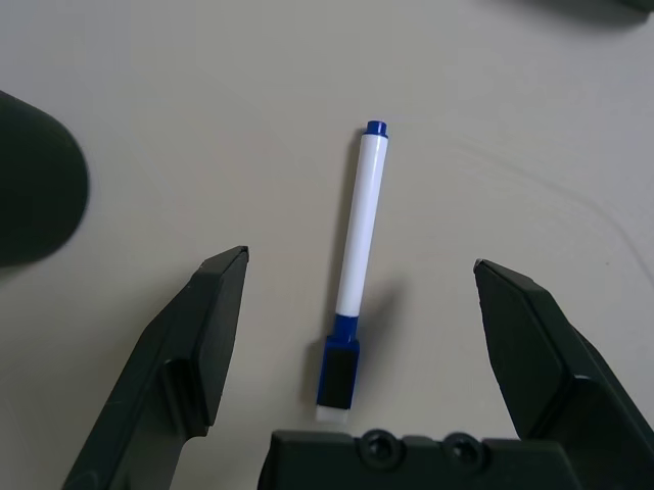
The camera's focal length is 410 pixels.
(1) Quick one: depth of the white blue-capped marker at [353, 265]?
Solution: Depth: 0.160 meters.
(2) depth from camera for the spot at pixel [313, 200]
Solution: Roughly 0.160 meters.
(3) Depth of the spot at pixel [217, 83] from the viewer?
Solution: 0.156 meters from the camera.
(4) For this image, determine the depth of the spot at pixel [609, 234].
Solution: That's 0.161 meters.
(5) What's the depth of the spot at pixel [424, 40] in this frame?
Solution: That's 0.157 meters.
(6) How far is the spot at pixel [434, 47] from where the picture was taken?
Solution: The spot at pixel [434, 47] sits about 0.157 meters away.
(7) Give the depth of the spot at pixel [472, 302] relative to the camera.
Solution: It's roughly 0.163 meters from the lens.
